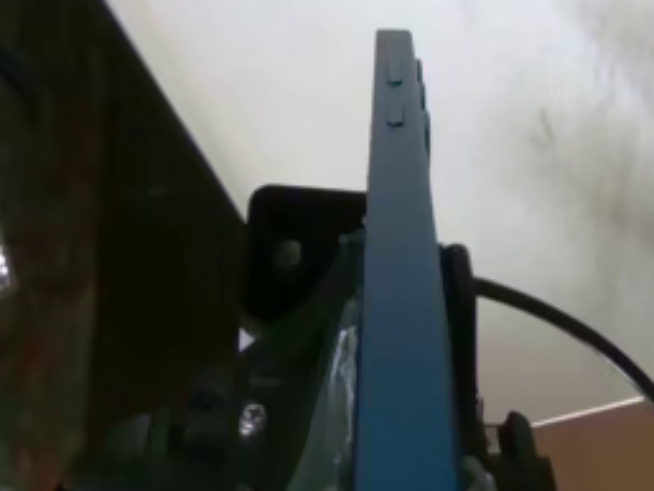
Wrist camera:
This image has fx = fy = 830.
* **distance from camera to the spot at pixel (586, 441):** 90.6 cm
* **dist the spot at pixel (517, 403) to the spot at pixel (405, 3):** 58.3 cm
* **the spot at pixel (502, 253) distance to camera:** 64.5 cm
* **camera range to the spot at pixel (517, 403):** 89.4 cm
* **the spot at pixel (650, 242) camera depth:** 64.0 cm
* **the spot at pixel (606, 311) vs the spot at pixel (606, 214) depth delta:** 13.4 cm
